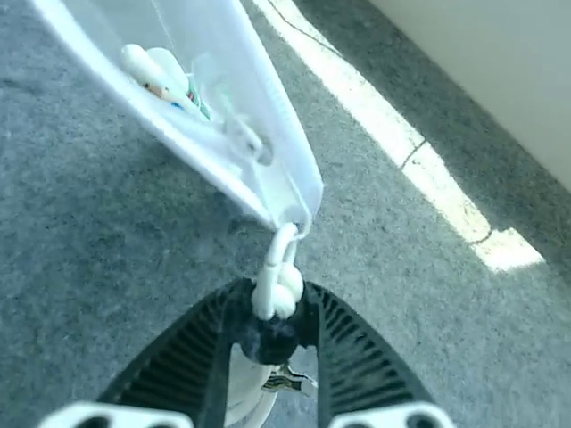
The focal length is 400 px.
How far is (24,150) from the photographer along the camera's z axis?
0.26m

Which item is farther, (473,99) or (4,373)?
(473,99)

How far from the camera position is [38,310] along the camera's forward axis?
0.722 feet

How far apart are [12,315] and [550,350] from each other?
366 mm

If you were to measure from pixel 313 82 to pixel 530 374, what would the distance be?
295mm

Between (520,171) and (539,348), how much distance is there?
0.573 ft

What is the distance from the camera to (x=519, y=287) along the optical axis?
331 mm

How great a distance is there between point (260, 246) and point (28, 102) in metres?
0.18

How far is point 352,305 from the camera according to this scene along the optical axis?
27.8 centimetres

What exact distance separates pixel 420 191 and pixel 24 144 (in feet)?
0.97

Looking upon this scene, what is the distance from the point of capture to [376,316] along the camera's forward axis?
11.04 inches

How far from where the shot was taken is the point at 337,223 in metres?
0.31

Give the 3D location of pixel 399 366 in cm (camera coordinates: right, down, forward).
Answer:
(2.2, 3.3, 8.7)

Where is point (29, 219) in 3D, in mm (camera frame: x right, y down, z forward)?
(-158, 3, 240)

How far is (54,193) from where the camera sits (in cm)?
25.1

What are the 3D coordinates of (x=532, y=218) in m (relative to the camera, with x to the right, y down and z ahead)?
(0.219, 0.003, 0.374)

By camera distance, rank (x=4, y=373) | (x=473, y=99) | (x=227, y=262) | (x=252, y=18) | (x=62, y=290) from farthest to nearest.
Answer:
(x=473, y=99) → (x=252, y=18) → (x=227, y=262) → (x=62, y=290) → (x=4, y=373)

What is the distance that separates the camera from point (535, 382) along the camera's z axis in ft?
0.97

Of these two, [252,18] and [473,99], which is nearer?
[252,18]

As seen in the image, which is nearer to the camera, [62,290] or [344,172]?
[62,290]

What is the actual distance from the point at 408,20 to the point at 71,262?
408mm

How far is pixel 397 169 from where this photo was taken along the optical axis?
35.1 cm

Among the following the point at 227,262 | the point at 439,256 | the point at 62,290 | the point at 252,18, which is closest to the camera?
the point at 62,290
